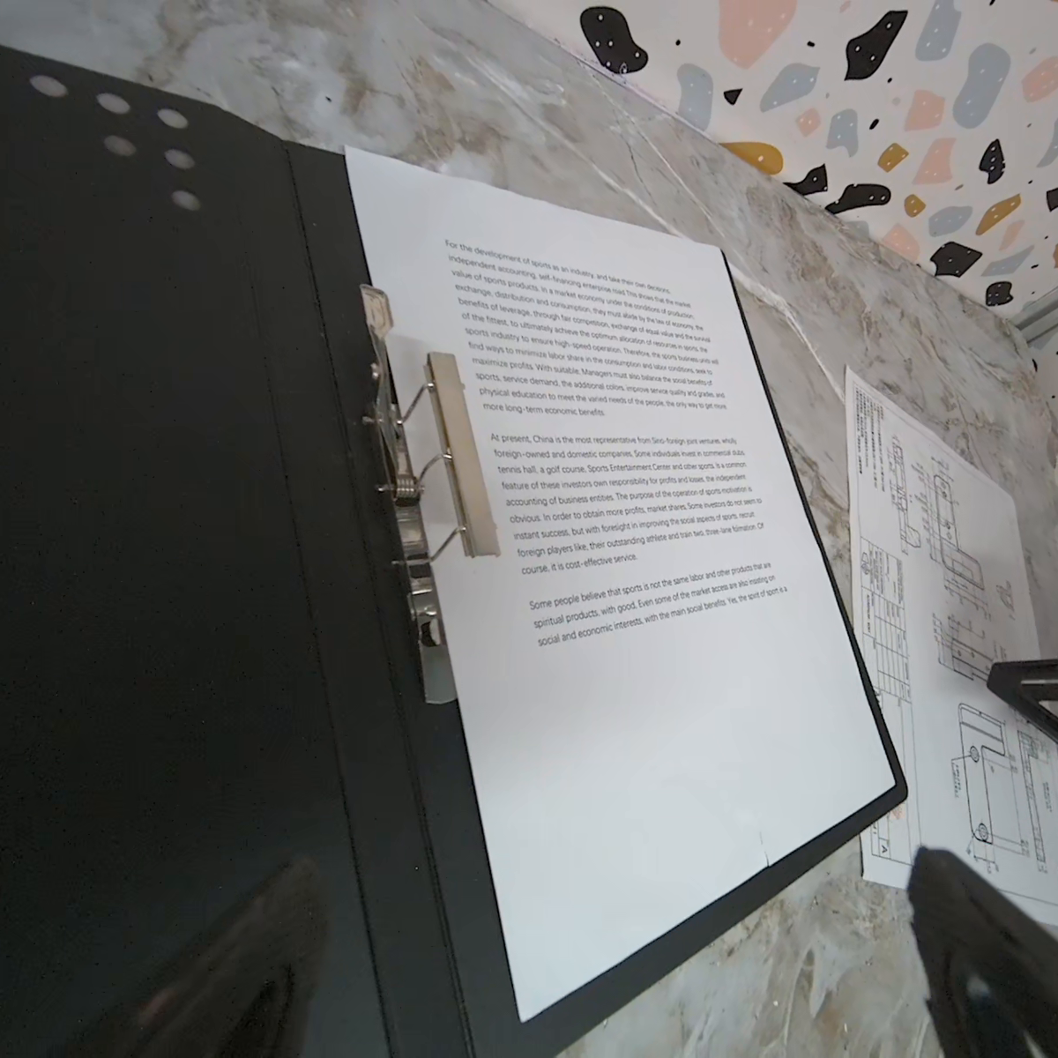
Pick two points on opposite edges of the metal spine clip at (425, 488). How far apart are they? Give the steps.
Actual size ≈ 3.2 cm
Edges: (389, 497), (482, 476)
Apparent size = sqrt((482 - 389)^2 + (497 - 476)^2) = 95 px
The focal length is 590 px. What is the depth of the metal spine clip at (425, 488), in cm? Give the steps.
Distance = focal length * actual size / apparent size = 590 * 3.2 / 95 = 19.9 cm
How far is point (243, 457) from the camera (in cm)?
17.8
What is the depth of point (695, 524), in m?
0.278
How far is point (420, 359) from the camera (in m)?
0.223
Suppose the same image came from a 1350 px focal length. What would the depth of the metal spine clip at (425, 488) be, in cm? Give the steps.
Distance = focal length * actual size / apparent size = 1350 * 3.2 / 95 = 45.5 cm
